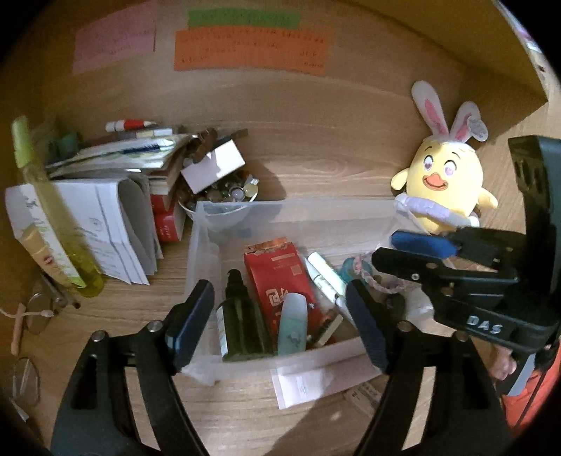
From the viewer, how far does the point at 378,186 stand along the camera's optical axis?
399 mm

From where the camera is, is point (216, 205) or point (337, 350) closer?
point (337, 350)

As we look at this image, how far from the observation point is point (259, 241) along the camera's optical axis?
10.19 inches

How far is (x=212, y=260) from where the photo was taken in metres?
0.23

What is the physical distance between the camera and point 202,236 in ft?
0.64

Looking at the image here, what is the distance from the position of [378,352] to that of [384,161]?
0.38 metres

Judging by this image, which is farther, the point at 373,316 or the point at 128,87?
the point at 128,87

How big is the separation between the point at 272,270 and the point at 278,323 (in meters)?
0.06

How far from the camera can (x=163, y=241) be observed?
9.77 inches

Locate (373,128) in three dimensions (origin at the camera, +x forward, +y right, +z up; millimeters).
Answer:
(318, 161, 168)

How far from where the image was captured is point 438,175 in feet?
0.90

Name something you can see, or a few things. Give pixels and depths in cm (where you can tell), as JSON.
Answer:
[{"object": "white strip", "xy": [316, 375], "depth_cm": 15.2}, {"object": "teal tube", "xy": [293, 323], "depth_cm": 17.1}, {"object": "dark green pump bottle", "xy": [242, 316], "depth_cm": 16.2}, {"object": "clear plastic bin", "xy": [291, 214]}, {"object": "red packet", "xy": [281, 277], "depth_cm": 21.5}, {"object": "white box", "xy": [214, 165], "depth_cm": 23.5}]

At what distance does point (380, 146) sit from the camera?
34.3 centimetres

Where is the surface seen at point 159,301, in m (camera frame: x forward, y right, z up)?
(0.198, -0.132, -0.082)

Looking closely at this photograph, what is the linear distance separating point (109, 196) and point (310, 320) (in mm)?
210

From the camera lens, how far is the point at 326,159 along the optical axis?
34.3 centimetres

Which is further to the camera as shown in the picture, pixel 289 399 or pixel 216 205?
pixel 216 205

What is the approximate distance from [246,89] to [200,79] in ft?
0.21
